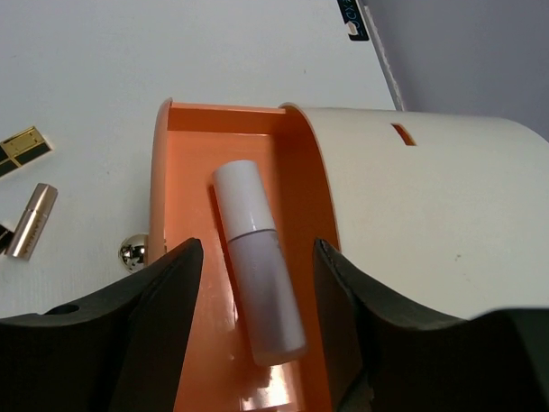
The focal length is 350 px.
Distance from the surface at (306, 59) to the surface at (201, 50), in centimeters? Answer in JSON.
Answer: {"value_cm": 15.4}
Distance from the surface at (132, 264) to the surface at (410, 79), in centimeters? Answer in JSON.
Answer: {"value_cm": 50.2}
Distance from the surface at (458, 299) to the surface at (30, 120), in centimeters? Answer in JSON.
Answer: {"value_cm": 46.6}
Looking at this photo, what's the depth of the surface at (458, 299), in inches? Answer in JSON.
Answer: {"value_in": 6.7}
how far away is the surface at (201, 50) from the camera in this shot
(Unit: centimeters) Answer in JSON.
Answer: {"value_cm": 49.1}
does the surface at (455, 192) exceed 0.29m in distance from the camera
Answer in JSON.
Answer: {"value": false}
